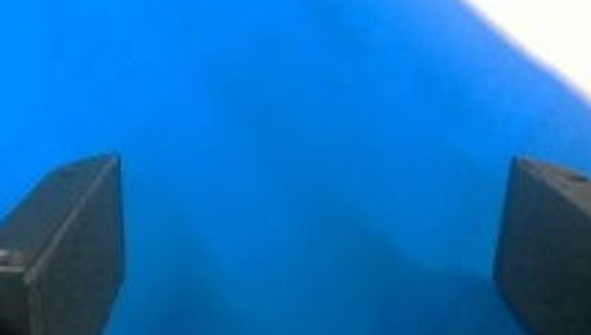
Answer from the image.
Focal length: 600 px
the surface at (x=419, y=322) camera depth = 5 inches
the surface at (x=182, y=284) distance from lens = 5 inches
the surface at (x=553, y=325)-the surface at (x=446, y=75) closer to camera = The surface at (x=553, y=325)
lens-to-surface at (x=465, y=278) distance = 5 inches
